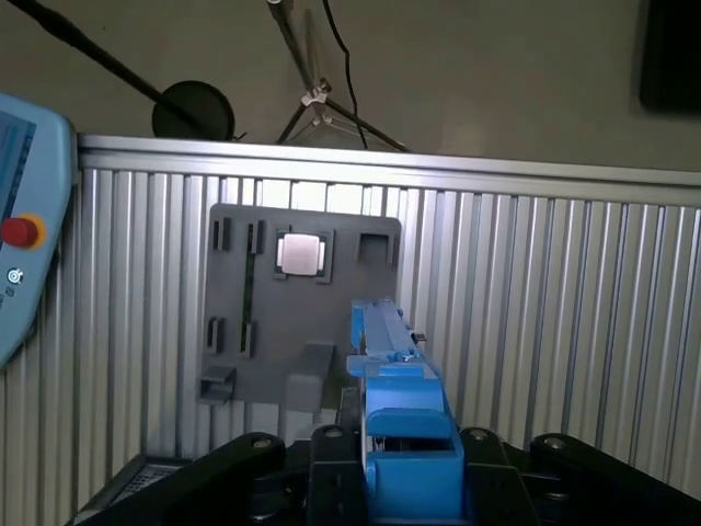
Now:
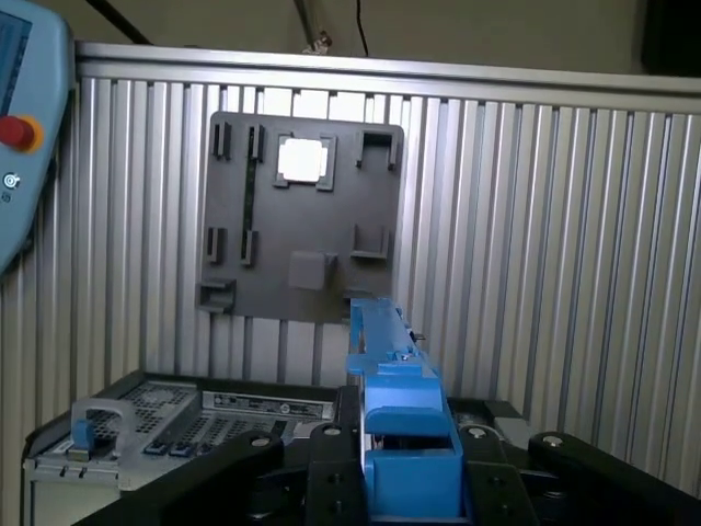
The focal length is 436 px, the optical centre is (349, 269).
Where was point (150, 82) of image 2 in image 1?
[151, 173]
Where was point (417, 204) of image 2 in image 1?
[414, 294]
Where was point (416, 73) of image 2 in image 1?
[412, 165]
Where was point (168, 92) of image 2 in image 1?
[168, 183]
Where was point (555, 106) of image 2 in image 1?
[550, 198]
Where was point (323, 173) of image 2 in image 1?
[321, 266]
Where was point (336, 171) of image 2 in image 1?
[334, 263]
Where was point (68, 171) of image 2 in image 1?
[70, 262]
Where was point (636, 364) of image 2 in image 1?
[630, 449]
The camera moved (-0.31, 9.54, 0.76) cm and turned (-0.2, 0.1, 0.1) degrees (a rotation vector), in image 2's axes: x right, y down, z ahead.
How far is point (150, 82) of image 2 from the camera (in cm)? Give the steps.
In image 1: (151, 173)
Lens distortion: small
With the camera's turn undone = (151, 173) rotated by (0.2, -0.1, -0.1) degrees = (150, 172)
Parallax in y = 172 − 82 = 90 px
Pixels from centre = 172 − 269 = -97 px
Depth = (focal length × move down − pixels from centre × move ahead) / parallax = (436 × 9.54 − (-97) × 0.76) / 90 = (4159.44 − (-73.72)) / 90 = 4233.16 / 90 = 47.0 cm
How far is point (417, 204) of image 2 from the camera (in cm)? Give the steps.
In image 1: (414, 294)
Lens distortion: small
With the camera's turn undone = (414, 294) rotated by (0.2, -0.1, -0.1) degrees = (413, 292)
Parallax in y = 292 − 204 = 88 px
Pixels from centre = 292 − 269 = 23 px
Depth = (focal length × move down − pixels from centre × move ahead) / parallax = (436 × 9.54 − 23 × 0.76) / 88 = (4159.44 − 17.48) / 88 = 4141.96 / 88 = 47.1 cm
